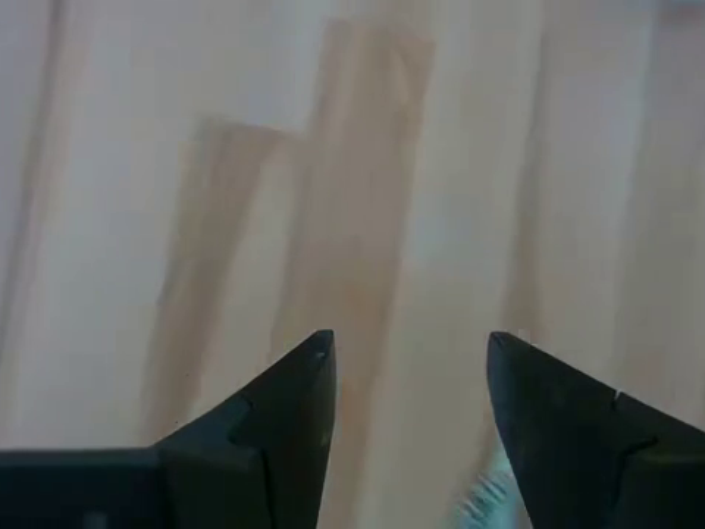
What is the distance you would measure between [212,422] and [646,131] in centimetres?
20.2

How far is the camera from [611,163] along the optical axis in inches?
7.42

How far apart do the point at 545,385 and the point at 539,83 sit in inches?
5.99

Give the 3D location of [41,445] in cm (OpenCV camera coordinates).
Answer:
(-11.4, 6.7, 17.7)

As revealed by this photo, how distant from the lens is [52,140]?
7.14 inches

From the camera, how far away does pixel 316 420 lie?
0.083 m

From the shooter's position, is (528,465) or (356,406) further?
(356,406)

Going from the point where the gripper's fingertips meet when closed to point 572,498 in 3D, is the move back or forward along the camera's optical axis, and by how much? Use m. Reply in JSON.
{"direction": "back", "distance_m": 0.040}

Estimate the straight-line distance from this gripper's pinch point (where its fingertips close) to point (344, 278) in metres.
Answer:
0.078

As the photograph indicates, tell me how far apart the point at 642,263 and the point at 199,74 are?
0.626ft

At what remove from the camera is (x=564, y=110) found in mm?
189

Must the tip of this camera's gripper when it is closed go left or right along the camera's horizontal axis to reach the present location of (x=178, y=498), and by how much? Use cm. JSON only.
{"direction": "left", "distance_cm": 2.8}

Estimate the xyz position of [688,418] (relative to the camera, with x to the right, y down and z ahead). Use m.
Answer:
(0.136, 0.062, 0.185)

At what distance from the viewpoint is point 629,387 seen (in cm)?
18.5

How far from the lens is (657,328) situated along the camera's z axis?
18.6 centimetres

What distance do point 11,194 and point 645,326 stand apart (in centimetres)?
25.1

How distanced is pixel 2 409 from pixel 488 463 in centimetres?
18.3

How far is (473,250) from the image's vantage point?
7.29 inches

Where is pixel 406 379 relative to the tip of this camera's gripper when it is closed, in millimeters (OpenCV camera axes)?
(7, 24, 74)

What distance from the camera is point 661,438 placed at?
0.192ft

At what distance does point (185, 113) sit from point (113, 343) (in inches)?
3.56

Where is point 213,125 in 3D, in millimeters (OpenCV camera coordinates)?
(-53, -53, 184)

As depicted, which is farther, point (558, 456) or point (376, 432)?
point (376, 432)

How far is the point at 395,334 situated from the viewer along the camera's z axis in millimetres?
183

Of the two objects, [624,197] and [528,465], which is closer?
[528,465]
